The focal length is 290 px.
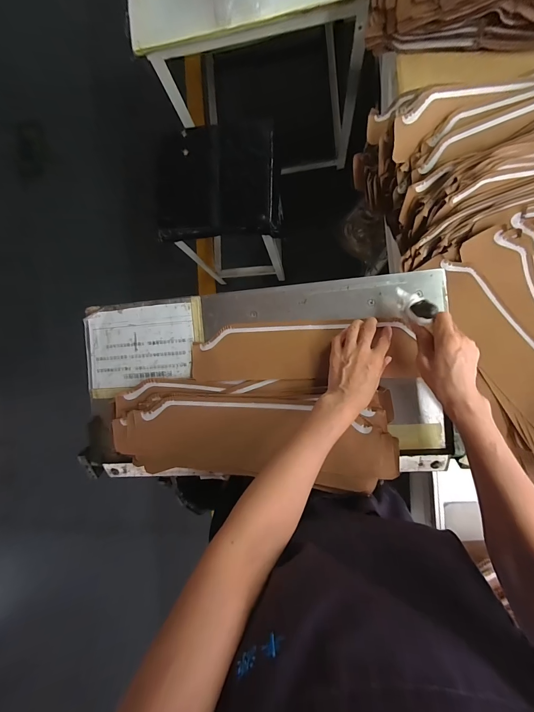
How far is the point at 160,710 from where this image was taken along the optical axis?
0.594 ft

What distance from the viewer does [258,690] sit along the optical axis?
187mm

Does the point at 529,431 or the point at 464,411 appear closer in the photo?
the point at 464,411

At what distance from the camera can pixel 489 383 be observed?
1.804 feet

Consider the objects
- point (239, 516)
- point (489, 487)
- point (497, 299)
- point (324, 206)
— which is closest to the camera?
point (239, 516)

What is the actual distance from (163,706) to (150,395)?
1.240ft

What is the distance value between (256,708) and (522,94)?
2.741 ft

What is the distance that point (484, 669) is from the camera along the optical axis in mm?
195

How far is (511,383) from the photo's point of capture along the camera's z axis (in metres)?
0.531

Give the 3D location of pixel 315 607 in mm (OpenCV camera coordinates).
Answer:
(40, 203, 234)

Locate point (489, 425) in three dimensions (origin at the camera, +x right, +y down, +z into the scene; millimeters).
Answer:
(264, 83, 343)

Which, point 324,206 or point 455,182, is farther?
point 324,206

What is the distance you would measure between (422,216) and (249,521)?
553mm

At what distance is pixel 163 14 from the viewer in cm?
76.4

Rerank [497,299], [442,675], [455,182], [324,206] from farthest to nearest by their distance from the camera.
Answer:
[324,206] > [497,299] > [455,182] > [442,675]

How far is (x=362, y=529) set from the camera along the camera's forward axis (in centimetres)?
33.9

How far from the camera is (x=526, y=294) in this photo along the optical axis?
0.521 m

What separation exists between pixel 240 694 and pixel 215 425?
328 millimetres

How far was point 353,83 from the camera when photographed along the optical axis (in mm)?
973

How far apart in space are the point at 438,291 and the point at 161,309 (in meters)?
0.470

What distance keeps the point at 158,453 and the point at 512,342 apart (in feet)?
2.214

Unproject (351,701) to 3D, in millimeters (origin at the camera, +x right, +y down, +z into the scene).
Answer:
(50, 202, 170)

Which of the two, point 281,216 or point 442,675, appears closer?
point 442,675
